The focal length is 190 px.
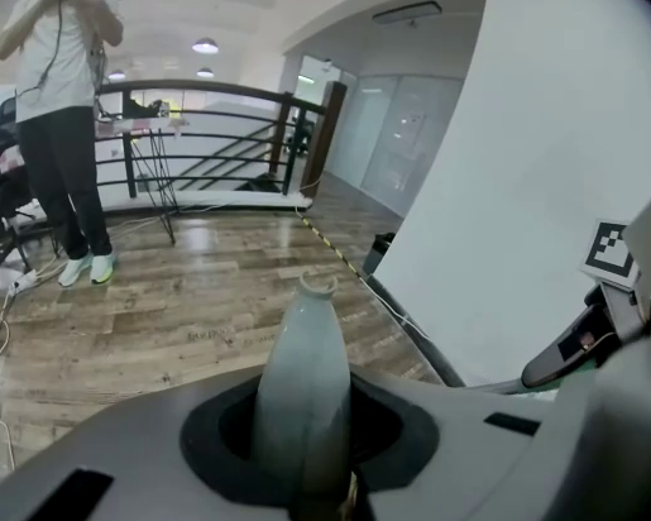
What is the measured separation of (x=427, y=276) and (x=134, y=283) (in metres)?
1.50

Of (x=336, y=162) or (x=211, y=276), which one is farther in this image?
(x=336, y=162)

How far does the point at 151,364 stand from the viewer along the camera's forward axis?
1.554 ft

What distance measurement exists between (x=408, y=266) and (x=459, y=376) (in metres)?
0.63

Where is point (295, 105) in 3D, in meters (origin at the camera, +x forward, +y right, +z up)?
(1.345, -0.222, 1.302)

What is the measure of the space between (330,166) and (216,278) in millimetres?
4316

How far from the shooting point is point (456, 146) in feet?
2.40

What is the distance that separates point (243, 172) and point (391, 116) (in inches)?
108.48

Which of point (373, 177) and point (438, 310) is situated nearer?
point (438, 310)

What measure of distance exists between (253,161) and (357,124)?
3168mm

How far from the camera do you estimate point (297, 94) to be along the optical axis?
3063 millimetres

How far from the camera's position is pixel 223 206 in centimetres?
147.6

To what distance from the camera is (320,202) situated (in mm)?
2339

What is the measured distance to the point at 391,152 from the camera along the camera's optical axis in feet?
10.12

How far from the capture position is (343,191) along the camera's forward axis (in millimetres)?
3224

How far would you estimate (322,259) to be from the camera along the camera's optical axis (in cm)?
135.6

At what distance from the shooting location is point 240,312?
80.4 cm

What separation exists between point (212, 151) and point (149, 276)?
2231mm

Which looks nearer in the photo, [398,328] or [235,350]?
[235,350]

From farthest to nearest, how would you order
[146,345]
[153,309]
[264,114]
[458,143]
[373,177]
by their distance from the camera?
[373,177], [264,114], [458,143], [153,309], [146,345]

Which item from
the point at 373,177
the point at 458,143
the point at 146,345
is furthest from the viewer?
the point at 373,177

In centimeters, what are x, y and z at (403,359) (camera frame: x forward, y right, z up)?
(88.0, 40.9, -50.0)

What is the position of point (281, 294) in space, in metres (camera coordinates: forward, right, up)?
(0.982, -0.234, -0.179)
